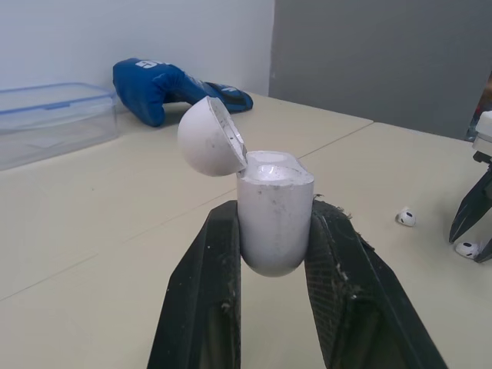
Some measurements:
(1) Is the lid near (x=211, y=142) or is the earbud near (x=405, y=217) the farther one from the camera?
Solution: the earbud
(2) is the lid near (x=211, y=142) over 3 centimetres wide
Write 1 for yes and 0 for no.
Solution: 0
